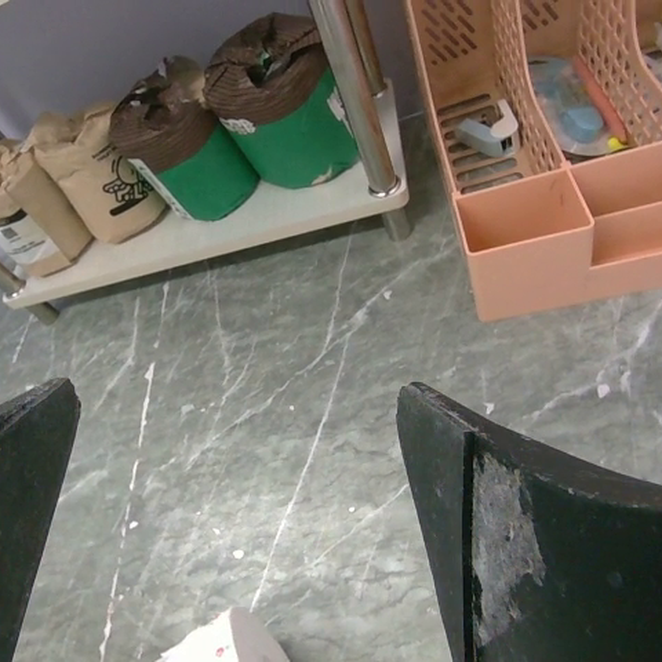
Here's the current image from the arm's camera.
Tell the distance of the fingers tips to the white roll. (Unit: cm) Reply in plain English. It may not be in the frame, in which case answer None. Measured from the fingertips, the white roll is 22.5 centimeters away.
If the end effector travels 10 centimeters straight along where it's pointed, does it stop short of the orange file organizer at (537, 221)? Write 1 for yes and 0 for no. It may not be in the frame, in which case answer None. 1
